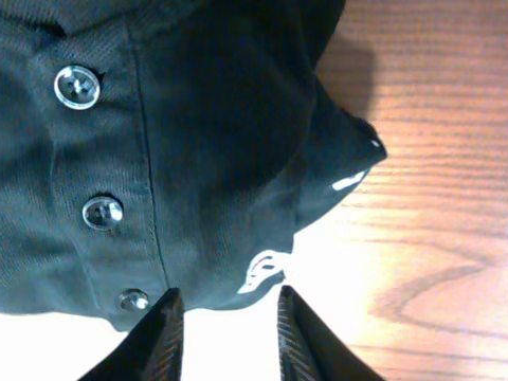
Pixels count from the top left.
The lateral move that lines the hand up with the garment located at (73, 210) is 5 centimetres to the left.
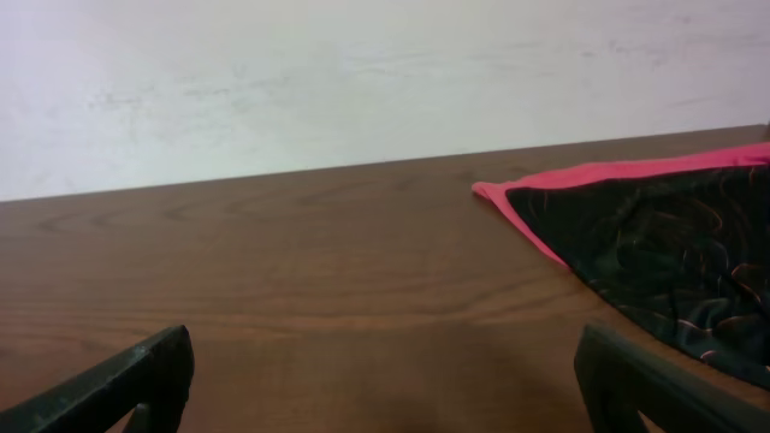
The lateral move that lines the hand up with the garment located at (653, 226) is 27 centimetres to the right.
